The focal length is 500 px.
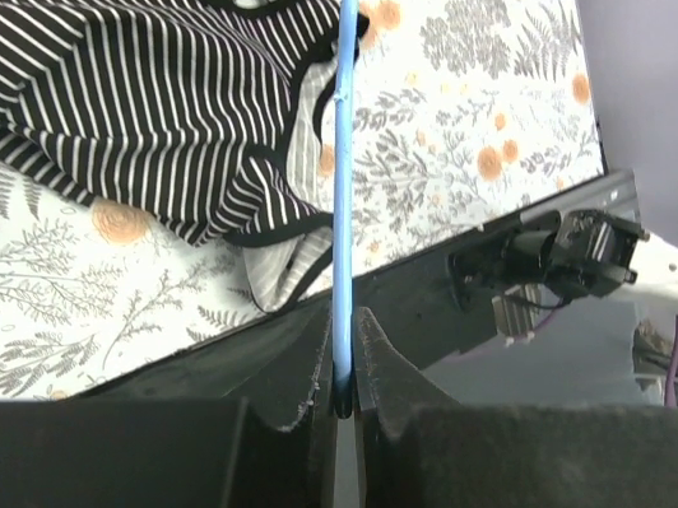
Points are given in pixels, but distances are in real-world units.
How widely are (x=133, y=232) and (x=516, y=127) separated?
0.46 meters

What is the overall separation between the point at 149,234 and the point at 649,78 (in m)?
0.68

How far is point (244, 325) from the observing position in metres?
0.43

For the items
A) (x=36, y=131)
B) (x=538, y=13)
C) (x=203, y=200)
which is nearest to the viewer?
(x=36, y=131)

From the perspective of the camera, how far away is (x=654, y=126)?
687 mm

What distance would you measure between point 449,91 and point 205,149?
30.3 cm

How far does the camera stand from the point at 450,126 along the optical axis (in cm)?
55.3

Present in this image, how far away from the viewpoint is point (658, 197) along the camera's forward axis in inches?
28.40

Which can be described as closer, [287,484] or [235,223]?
[287,484]

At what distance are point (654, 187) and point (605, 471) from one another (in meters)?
0.83

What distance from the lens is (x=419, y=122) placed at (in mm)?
529

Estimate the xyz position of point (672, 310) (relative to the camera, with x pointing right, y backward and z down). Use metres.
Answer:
(0.327, -0.478, 0.055)

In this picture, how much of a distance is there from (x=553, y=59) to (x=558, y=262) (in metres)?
0.31

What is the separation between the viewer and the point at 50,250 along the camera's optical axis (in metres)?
0.36

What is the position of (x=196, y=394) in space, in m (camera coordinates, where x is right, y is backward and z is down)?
(-0.117, -0.413, 0.116)

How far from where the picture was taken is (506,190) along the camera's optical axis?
1.976 feet

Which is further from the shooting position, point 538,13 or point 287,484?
point 538,13

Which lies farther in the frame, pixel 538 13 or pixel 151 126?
pixel 538 13

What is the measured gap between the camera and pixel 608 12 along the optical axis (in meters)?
0.68

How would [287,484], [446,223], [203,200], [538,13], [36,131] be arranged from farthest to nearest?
[538,13], [446,223], [203,200], [36,131], [287,484]

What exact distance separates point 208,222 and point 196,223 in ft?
0.05

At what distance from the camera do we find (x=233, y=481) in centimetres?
4.3

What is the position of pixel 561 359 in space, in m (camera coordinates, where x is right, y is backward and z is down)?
(0.302, -0.669, 0.144)
